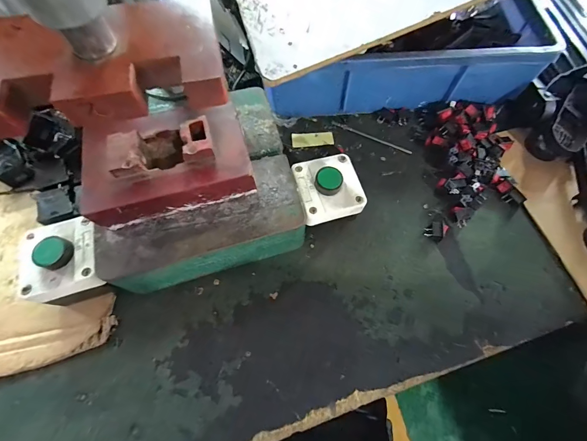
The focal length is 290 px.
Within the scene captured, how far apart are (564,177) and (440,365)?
297mm

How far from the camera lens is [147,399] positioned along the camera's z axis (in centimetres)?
28.4

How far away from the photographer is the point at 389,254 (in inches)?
13.24

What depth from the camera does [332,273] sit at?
32.8 cm

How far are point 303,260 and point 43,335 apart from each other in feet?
0.88

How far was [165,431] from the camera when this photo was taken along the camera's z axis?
273mm

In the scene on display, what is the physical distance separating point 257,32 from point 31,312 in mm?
358

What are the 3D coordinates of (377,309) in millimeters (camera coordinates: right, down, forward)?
(92, 96, 313)

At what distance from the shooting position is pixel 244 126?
327 millimetres

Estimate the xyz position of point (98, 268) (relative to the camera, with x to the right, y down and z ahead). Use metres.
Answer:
(-0.174, 0.043, 0.271)

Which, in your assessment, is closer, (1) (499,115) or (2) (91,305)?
(2) (91,305)

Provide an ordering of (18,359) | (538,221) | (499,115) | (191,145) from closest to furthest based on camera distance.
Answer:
(191,145) < (18,359) < (538,221) < (499,115)

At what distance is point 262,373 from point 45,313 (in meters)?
0.23

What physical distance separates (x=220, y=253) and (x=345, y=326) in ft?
0.49

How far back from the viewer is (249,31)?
10.76 inches

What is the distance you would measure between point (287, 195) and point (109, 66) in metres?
0.17

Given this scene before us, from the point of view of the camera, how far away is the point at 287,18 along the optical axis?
0.881 ft

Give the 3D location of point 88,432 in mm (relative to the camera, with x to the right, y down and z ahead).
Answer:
(-182, 189, 276)

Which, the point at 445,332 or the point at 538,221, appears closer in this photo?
the point at 445,332

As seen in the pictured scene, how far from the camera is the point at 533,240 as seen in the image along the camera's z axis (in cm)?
33.2

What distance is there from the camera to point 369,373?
0.950 feet

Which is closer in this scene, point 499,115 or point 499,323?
point 499,323

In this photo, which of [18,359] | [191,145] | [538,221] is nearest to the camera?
[191,145]
